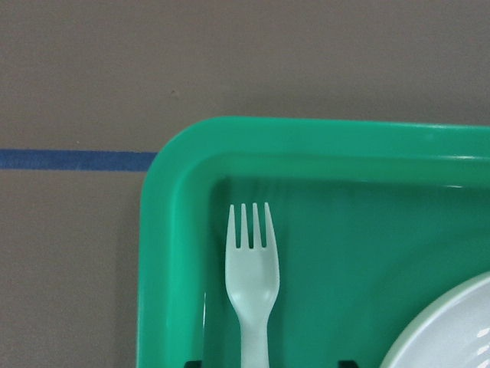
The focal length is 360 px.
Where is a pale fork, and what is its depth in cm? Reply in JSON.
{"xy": [250, 267], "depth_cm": 15.9}
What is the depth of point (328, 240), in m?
0.173
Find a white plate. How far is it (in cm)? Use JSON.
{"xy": [448, 336], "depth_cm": 16.2}
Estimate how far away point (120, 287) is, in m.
0.176
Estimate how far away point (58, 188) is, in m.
0.174
